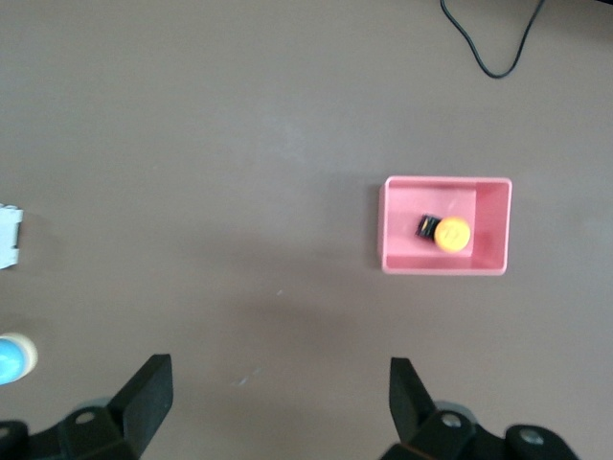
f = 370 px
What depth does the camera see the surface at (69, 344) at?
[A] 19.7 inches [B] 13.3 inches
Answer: [A] 19.7 inches
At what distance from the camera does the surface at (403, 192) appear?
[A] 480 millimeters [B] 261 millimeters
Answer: [A] 480 millimeters
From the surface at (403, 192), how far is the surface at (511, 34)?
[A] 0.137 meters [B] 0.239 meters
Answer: [B] 0.239 meters
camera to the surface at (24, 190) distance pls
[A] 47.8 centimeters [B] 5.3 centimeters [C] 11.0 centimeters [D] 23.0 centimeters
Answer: [A] 47.8 centimeters
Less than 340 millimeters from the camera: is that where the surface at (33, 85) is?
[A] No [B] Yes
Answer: [A] No
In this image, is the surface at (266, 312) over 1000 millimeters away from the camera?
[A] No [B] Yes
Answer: [A] No
